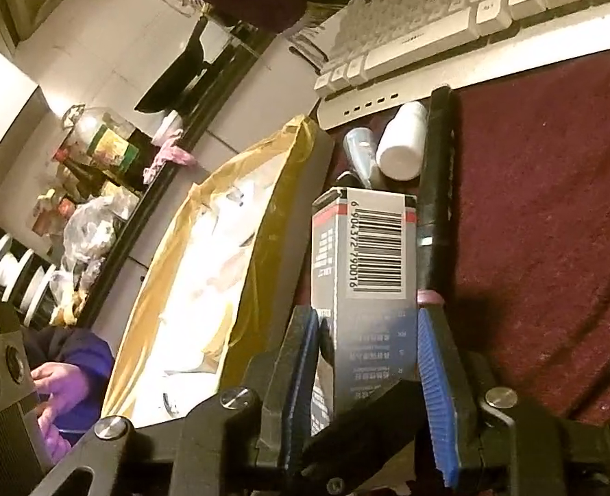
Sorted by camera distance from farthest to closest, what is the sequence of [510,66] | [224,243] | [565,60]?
[224,243]
[510,66]
[565,60]

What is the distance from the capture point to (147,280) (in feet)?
1.251

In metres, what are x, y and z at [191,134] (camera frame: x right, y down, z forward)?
(-0.297, -0.284, 1.035)

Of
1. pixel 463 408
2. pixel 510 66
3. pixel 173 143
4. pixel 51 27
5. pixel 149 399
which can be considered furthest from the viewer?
pixel 51 27

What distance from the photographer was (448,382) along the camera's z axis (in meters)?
0.085

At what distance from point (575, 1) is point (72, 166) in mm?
1211

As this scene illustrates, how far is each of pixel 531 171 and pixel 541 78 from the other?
6.1 centimetres

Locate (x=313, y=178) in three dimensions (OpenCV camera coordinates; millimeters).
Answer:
(6, -49, 297)

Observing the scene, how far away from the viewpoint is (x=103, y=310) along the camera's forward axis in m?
0.961

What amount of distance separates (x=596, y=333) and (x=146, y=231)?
101.7 cm

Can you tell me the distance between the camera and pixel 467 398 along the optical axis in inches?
3.11

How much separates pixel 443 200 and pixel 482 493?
0.406 feet

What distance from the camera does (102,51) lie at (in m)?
1.317

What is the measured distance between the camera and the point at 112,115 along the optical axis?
1129 millimetres

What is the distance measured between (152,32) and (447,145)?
1.564m

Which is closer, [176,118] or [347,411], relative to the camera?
[347,411]

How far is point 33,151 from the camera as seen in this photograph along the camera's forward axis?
47.70 inches

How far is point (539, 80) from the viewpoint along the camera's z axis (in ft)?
0.575

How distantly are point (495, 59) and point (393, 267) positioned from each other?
0.161 meters

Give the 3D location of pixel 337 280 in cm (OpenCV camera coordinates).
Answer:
(0.9, 0.9, 12.0)

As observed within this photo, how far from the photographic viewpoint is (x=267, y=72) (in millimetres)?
1118

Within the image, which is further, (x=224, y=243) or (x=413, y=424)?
(x=224, y=243)
